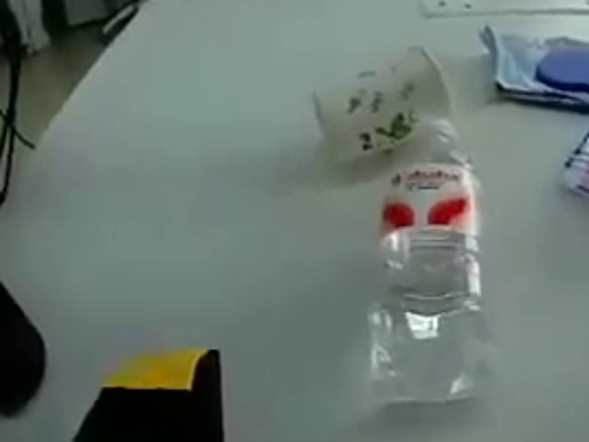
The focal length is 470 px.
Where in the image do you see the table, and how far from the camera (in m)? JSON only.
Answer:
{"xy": [249, 352], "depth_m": 0.243}

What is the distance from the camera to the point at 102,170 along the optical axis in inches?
15.26

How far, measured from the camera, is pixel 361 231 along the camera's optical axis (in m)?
0.289

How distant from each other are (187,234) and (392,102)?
0.165 m

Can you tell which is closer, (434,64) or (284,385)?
(284,385)

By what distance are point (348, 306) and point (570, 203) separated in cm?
16.3

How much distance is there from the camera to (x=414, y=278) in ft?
0.659

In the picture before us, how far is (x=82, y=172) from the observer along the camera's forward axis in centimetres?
39.1

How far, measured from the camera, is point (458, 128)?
1.134 feet

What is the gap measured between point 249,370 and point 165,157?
0.212m

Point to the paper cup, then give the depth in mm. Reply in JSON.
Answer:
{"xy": [383, 102], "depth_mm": 296}

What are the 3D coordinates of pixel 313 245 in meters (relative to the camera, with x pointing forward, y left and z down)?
(0.288, -0.011, 0.015)

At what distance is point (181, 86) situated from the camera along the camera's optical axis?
1.548 ft

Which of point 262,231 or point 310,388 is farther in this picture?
point 262,231

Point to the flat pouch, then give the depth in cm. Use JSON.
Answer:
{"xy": [561, 69], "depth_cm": 36.5}

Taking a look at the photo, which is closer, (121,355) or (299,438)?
(299,438)

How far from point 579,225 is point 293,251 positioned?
0.596 ft

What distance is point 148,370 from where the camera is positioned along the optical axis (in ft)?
0.344

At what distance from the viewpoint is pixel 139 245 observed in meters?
0.315

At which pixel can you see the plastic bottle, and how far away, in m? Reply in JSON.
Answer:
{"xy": [427, 264], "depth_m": 0.201}

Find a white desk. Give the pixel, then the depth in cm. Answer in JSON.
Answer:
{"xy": [249, 133], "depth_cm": 38.9}

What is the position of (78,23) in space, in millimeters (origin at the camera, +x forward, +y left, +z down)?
(3052, 1775, -1339)
